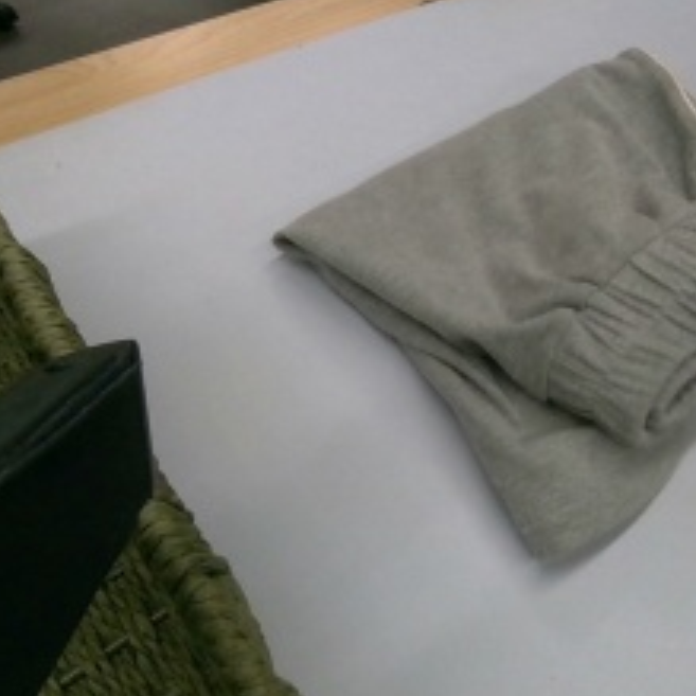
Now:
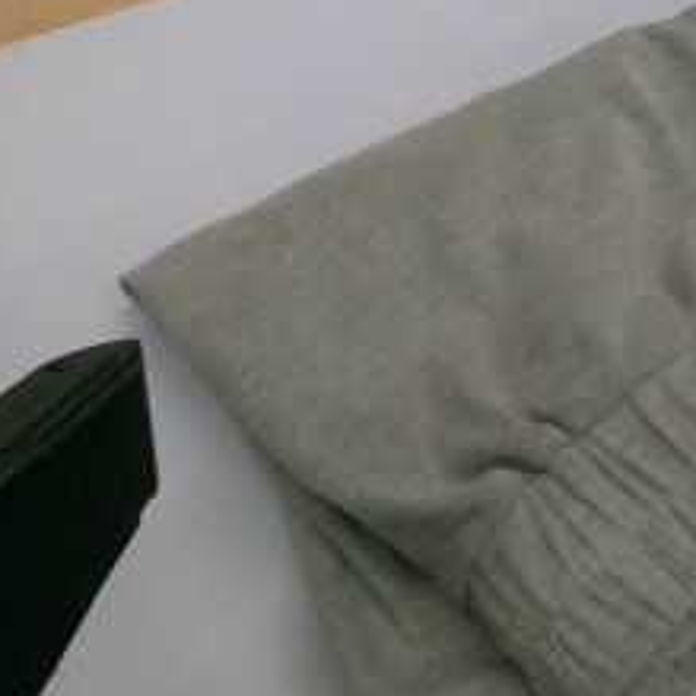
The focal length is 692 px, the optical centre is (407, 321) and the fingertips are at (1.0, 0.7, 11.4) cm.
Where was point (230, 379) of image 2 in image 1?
[376, 278]
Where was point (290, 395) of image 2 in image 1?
[417, 283]
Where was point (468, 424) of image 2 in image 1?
[532, 292]
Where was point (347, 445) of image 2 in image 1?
[461, 307]
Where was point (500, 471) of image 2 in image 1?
[559, 309]
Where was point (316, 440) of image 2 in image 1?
[442, 303]
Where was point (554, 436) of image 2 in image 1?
[588, 287]
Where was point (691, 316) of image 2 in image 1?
[657, 220]
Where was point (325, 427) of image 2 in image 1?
[445, 298]
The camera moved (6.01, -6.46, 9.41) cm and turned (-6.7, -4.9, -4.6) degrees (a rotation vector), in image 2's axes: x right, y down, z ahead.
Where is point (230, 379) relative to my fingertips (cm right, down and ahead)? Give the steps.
Same point in image 1: (376, 278)
Lens distortion: small
Without the rotation = (376, 278) rotated by (6.7, 4.9, 4.6) degrees = (442, 196)
Shift in x = 442 - 230 = 212 px
Pixels from centre = 442 - 407 = 35 px
Depth = (focal length * move right - pixels from centre * move ahead) / shift = (692 * 6.01 - 35 * 9.41) / 212 = (4158.92 - 329.35) / 212 = 3829.57 / 212 = 18.1 cm
Right of the camera = (x - centre x) * depth / focal length = (230 - 407) * 18.1 / 692 = -4.6 cm
Down from the camera = (y - centre y) * depth / focal length = (379 - 321) * 18.1 / 692 = 1.5 cm
From the fingertips = (right, down, depth) - fingertips = (-4.6, 1.5, 18.1) - (1.0, 0.7, 11.4) = (-5.6, 0.8, 6.7) cm
Between the fingers? no
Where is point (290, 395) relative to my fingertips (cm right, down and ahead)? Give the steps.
Same point in image 1: (417, 283)
Lens distortion: small
Without the rotation = (417, 283) rotated by (6.7, 4.9, 4.6) degrees = (483, 204)
Shift in x = 483 - 290 = 193 px
Pixels from centre = 483 - 407 = 76 px
Depth = (focal length * move right - pixels from centre * move ahead) / shift = (692 * 6.01 - 76 * 9.41) / 193 = (4158.92 - 715.16) / 193 = 3443.76 / 193 = 17.8 cm
Right of the camera = (x - centre x) * depth / focal length = (290 - 407) * 17.8 / 692 = -3.0 cm
Down from the camera = (y - centre y) * depth / focal length = (395 - 321) * 17.8 / 692 = 1.9 cm
From the fingertips = (right, down, depth) - fingertips = (-3.0, 1.9, 17.8) - (1.0, 0.7, 11.4) = (-4.0, 1.2, 6.4) cm
Between the fingers? no
